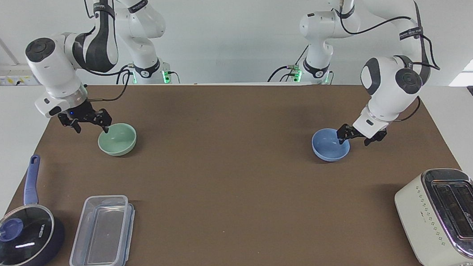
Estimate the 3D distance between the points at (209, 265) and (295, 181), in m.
0.400
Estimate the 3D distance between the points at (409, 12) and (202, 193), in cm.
82.0
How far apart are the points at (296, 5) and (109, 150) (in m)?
1.311
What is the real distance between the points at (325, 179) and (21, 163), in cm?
109.5
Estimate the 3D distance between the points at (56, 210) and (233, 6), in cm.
135.5
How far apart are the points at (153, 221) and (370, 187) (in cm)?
75.1
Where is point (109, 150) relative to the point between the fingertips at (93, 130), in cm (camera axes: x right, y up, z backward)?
1.7, -6.9, -8.1
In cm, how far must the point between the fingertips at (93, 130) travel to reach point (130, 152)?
14.9
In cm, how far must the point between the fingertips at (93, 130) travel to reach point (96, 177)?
16.9
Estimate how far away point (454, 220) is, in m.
0.725
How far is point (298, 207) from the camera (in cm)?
92.0
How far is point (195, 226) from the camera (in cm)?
87.6
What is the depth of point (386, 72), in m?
0.729
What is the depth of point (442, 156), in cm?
105.1
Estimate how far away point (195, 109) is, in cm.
116.3
